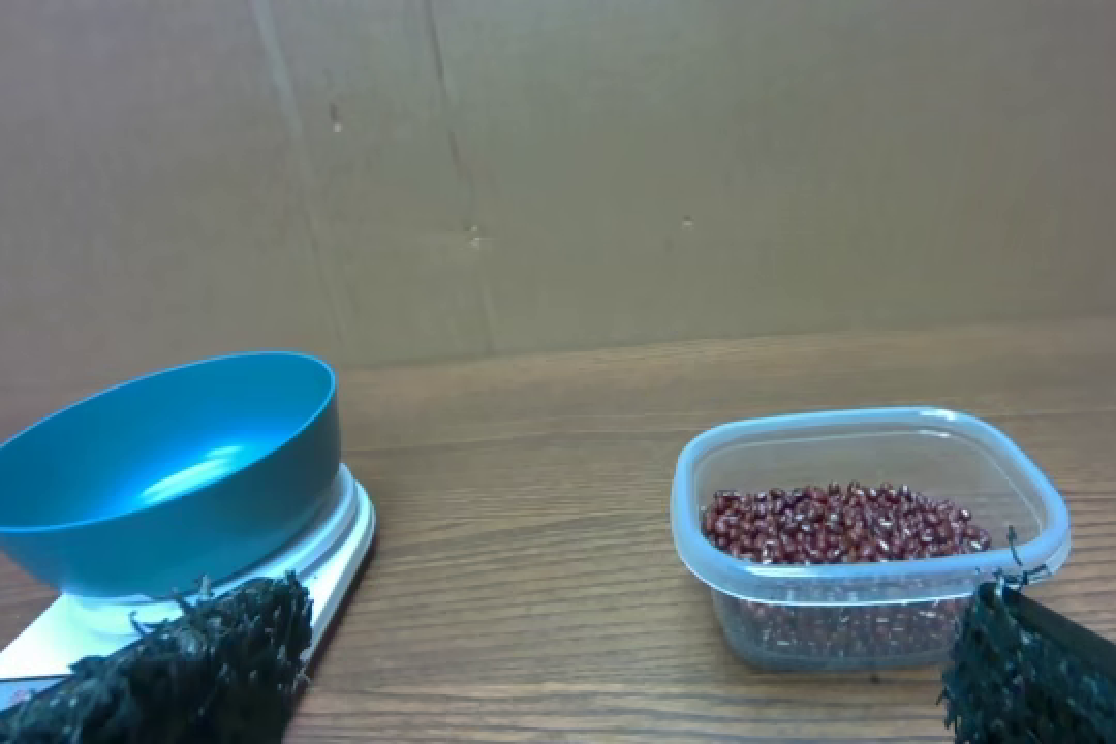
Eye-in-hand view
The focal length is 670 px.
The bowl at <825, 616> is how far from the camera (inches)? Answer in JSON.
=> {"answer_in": 10.4}
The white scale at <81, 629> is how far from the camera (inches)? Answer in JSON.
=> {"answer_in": 12.9}
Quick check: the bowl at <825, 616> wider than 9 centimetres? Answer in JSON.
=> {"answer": true}
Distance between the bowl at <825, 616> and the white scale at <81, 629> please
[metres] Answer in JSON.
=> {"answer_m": 0.356}
